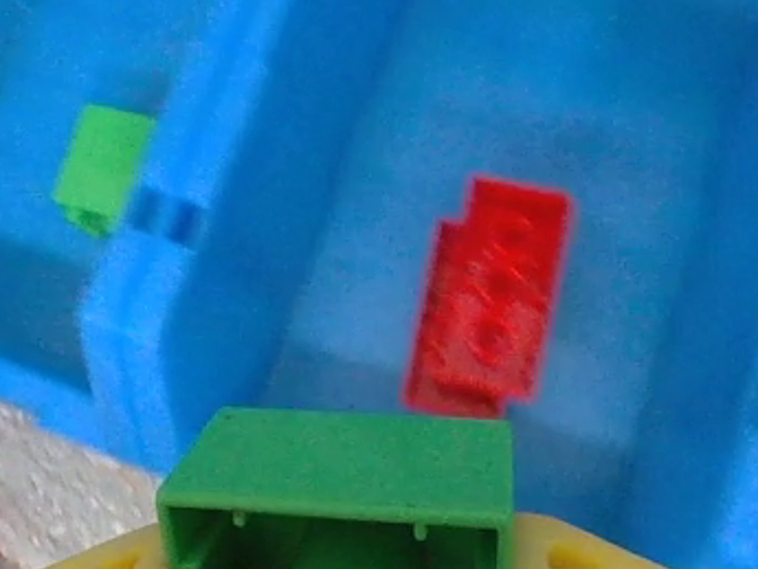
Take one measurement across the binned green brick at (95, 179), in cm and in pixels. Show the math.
Actual span ~ 4.6 cm
Endpoints: (78, 228), (122, 108)
Span in the image = sqrt((122 - 78)**2 + (228 - 108)**2) = 128 px
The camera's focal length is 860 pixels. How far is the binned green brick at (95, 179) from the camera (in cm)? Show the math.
Depth = focal length * actual span / span in the image = 860 * 4.6 / 128 = 30.9 cm
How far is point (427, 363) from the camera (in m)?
0.27
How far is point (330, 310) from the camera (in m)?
0.31
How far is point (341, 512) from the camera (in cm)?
7.4
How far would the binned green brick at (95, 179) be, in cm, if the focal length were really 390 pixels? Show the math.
Depth = focal length * actual span / span in the image = 390 * 4.6 / 128 = 14.0 cm
